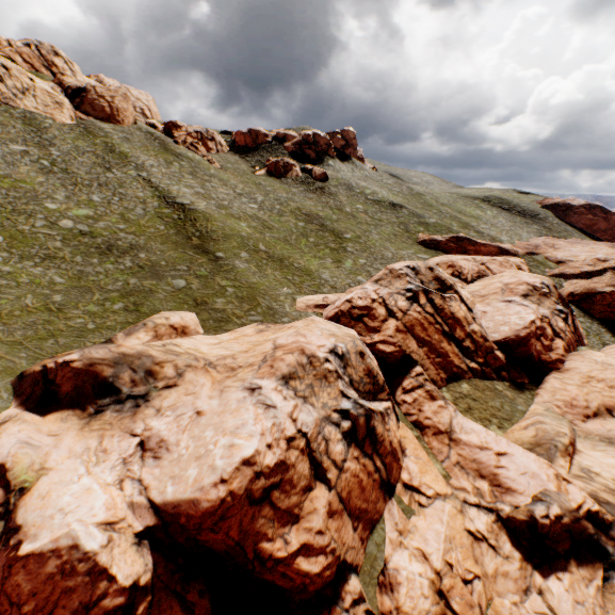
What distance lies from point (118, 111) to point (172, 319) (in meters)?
50.3

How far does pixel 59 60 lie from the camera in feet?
222

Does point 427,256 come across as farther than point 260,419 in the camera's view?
Yes

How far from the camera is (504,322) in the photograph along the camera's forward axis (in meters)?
33.5

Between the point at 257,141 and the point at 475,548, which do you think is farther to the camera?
the point at 257,141

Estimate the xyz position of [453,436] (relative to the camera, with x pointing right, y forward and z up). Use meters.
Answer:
(10.06, 23.47, -8.80)

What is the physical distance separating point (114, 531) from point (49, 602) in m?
2.34

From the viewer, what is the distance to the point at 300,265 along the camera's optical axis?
131 ft

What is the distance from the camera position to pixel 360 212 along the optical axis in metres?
60.0

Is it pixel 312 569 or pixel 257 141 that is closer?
pixel 312 569

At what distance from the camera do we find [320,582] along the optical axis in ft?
48.1

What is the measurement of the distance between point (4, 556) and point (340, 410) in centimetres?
1385

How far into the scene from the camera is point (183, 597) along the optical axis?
13.0 m

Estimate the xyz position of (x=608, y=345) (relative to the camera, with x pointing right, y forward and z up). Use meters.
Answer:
(34.96, 38.66, -4.38)

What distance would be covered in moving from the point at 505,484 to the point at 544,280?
27.2m

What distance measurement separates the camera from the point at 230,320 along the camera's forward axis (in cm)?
2978

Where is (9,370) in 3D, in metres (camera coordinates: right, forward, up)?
(-17.10, 20.36, -3.55)

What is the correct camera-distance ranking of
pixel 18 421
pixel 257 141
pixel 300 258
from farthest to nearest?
pixel 257 141, pixel 300 258, pixel 18 421

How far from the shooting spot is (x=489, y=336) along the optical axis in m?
33.4

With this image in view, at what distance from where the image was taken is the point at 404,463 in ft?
70.9

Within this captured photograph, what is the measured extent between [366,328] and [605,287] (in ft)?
127

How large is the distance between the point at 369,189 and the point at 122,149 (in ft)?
145

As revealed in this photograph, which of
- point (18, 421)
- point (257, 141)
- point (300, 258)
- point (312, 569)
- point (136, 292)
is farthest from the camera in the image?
point (257, 141)
